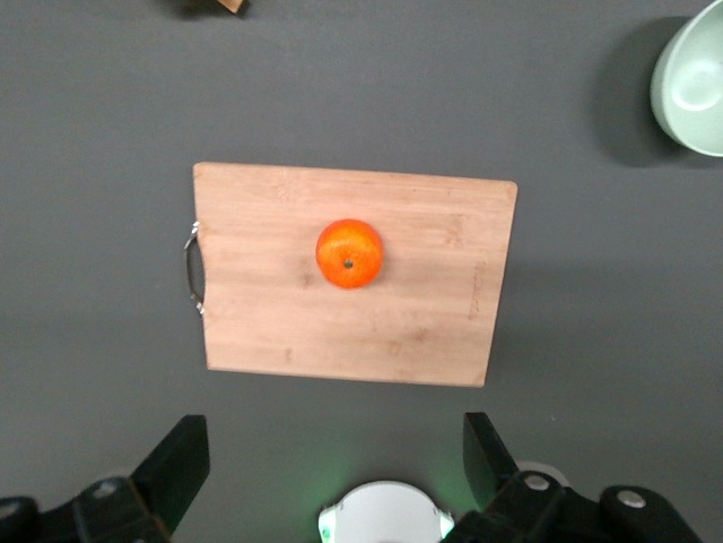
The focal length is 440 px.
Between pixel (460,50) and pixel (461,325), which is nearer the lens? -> pixel (460,50)
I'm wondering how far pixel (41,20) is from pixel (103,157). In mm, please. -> approximately 130 millimetres
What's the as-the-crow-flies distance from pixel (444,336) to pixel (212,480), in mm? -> approximately 374 millimetres
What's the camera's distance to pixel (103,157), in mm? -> approximately 456 millimetres
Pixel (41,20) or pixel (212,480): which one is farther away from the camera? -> pixel (212,480)
